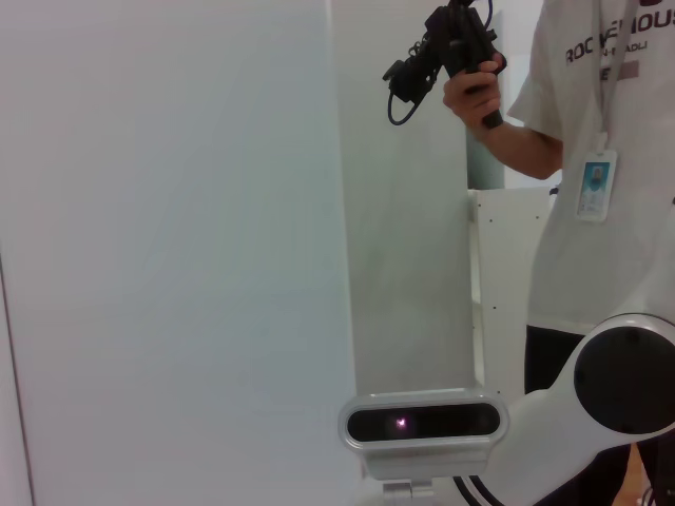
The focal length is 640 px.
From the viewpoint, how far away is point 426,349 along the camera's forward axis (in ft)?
6.290

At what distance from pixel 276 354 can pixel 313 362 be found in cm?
4.5

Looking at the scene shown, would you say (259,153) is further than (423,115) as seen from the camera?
No

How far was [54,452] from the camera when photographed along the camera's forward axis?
0.768 metres

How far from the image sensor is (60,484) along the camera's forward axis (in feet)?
2.536

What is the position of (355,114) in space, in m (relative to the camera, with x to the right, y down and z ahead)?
(0.072, -0.401, 1.827)

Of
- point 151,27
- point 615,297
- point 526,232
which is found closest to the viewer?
point 151,27

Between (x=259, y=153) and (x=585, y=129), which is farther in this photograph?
(x=585, y=129)

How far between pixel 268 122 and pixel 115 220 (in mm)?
206

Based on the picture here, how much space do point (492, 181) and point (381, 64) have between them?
1.741 feet

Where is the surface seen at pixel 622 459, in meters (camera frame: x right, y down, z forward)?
(0.462, 0.323, 1.027)

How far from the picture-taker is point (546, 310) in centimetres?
108.3

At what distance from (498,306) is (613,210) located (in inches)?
36.42

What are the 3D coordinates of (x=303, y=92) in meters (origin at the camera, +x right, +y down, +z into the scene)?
(-0.030, -0.183, 0.720)

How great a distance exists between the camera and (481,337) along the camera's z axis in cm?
189.8

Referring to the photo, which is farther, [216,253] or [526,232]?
[526,232]

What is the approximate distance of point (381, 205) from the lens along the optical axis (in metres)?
1.859

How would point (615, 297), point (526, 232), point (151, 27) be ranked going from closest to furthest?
point (151, 27) → point (615, 297) → point (526, 232)

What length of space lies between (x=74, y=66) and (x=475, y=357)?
1.499 m

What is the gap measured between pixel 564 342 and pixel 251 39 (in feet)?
2.275

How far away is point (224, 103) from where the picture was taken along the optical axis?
71.9 cm

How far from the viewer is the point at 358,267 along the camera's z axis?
185.9 centimetres

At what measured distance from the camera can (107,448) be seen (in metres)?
0.769
